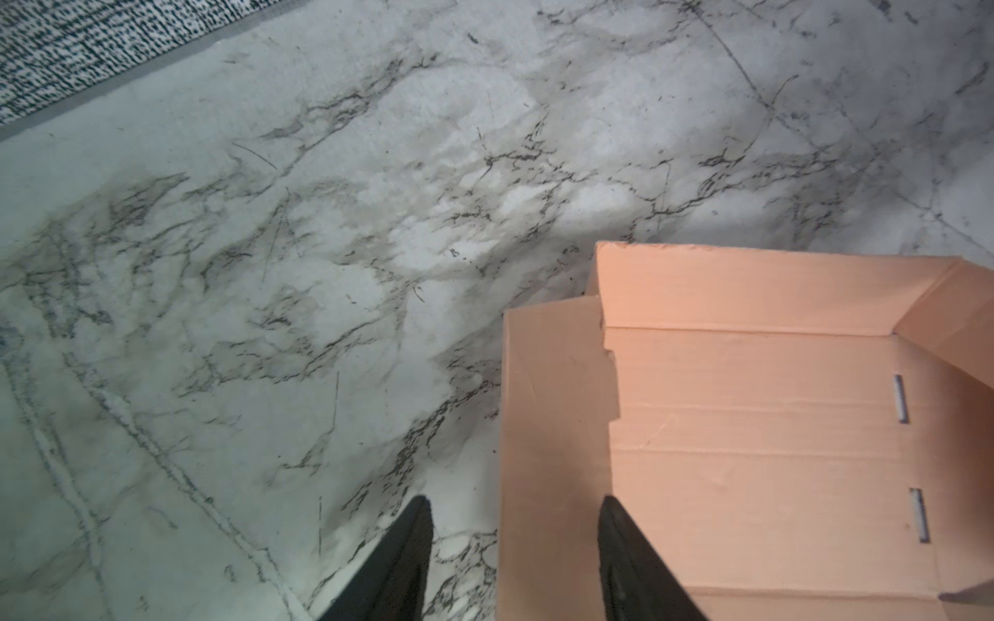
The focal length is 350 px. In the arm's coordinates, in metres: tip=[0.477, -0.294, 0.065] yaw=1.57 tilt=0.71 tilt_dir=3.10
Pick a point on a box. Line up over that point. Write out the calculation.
Box: at (764, 393)
Spot straight below the gripper: (504, 477)
Gap right in the picture ~ 0.114 m
Gap up in the picture ~ 0.032 m
Picture right, in the arm's axes = (cos(yaw), sin(yaw)) = (cos(1.57), sin(1.57)) = (0.001, 1.000)
Picture up, in the arm's axes = (-sin(yaw), cos(yaw)) = (-1.000, 0.001)
Move = gap right * picture right + gap up * picture up = 0.114 * (0.001, 1.000) + 0.032 * (-1.000, 0.001) = (-0.032, 0.114) m
New position = tip + move = (0.477, -0.294) + (-0.032, 0.114) = (0.445, -0.180) m
Length of the move = sqrt((-0.032)**2 + 0.114**2) = 0.118 m
Lined up to begin with (within 0.02 m)? 0.118 >= 0.02, so no
